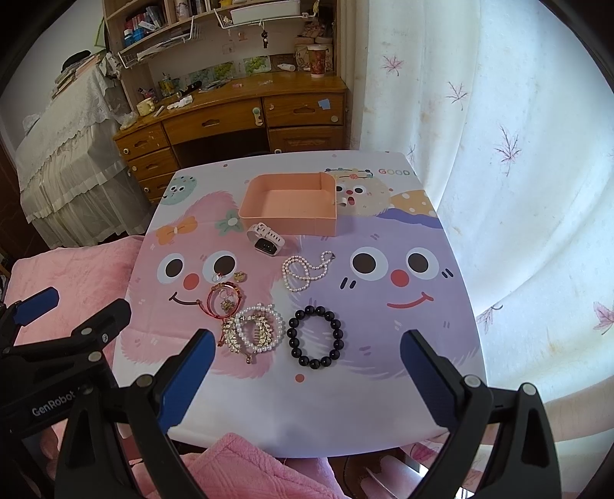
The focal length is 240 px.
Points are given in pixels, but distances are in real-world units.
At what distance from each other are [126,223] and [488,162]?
166.5 cm

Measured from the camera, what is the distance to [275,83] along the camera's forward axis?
2.697 feet

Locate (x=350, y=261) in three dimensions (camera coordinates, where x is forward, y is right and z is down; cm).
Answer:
(39.7, 7.3, -0.5)

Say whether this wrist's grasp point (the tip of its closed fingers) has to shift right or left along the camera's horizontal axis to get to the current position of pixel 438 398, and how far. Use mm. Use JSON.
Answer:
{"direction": "right", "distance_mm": 50}

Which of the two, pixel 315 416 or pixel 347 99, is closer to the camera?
pixel 315 416

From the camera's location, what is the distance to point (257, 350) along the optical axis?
31.9 centimetres

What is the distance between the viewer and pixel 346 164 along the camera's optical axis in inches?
21.48

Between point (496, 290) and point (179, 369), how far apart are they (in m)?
0.39

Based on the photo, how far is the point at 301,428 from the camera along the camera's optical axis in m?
0.27

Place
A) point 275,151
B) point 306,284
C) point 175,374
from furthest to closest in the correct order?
point 275,151, point 306,284, point 175,374

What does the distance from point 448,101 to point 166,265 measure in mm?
654

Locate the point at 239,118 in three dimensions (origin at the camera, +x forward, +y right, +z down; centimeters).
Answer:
(84.1, -29.7, -63.1)

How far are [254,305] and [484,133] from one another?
1.477 feet

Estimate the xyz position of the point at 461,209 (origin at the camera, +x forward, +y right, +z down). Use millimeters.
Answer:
(344, 272, -97)

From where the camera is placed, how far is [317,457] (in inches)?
9.48

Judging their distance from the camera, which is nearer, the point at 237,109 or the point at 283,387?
the point at 283,387

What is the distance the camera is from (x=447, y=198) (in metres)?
0.39

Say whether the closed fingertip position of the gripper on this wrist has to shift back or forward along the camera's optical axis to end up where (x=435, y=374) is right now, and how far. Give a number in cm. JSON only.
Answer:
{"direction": "back", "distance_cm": 5.3}

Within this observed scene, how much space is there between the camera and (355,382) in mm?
295

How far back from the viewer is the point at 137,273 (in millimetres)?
408

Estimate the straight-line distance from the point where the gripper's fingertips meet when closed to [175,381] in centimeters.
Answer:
7.8

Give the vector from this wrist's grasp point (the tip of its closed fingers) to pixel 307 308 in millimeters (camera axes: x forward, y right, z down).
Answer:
(217, -2, 29)

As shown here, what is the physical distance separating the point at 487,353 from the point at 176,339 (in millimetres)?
518

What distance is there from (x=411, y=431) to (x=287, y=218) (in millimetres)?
394

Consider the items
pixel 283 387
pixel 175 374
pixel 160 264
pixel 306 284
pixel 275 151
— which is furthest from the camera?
pixel 275 151

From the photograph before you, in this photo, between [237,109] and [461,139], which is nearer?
[461,139]

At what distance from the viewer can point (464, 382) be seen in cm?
6.6
